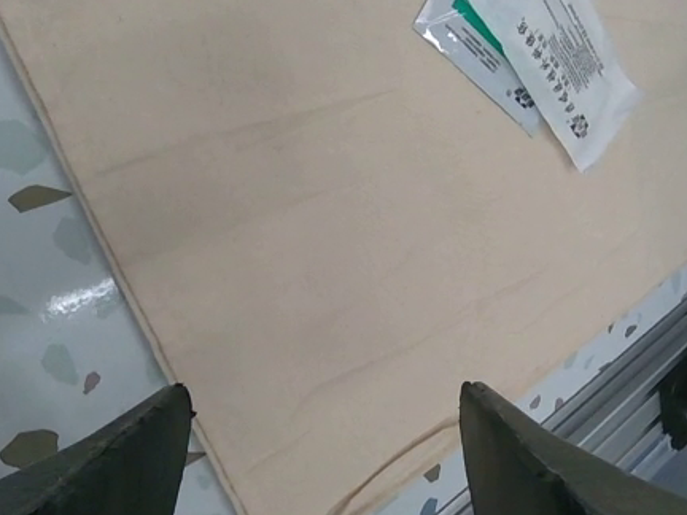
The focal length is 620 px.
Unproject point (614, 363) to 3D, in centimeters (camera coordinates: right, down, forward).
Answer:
(18.7, 7.3, 41.7)

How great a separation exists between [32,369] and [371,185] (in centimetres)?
15.1

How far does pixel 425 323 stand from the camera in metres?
0.31

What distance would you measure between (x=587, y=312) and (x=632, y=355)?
80mm

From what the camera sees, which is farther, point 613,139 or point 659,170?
point 659,170

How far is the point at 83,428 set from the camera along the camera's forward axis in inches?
9.03

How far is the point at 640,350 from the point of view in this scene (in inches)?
17.00

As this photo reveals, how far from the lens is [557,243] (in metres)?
0.35

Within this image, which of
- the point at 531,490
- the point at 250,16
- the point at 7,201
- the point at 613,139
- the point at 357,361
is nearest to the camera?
the point at 531,490

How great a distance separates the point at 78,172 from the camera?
0.678ft

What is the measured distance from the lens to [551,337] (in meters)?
0.36

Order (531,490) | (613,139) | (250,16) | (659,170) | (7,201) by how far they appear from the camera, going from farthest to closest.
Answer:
(659,170)
(613,139)
(250,16)
(7,201)
(531,490)

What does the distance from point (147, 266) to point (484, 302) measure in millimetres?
178

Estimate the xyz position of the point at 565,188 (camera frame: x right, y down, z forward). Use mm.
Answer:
(123, -38, 342)

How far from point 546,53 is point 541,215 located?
8.4cm

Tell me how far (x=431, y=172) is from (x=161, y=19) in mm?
134

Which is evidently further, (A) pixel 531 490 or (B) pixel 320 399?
(B) pixel 320 399

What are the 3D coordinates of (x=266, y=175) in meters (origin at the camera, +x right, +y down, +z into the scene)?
(-0.030, -0.032, 0.245)

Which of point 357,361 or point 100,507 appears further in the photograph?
point 357,361

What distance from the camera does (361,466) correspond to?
0.985 ft

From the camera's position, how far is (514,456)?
10.0cm

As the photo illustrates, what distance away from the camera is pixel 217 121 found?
230 millimetres

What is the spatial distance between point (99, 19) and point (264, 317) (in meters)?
0.12
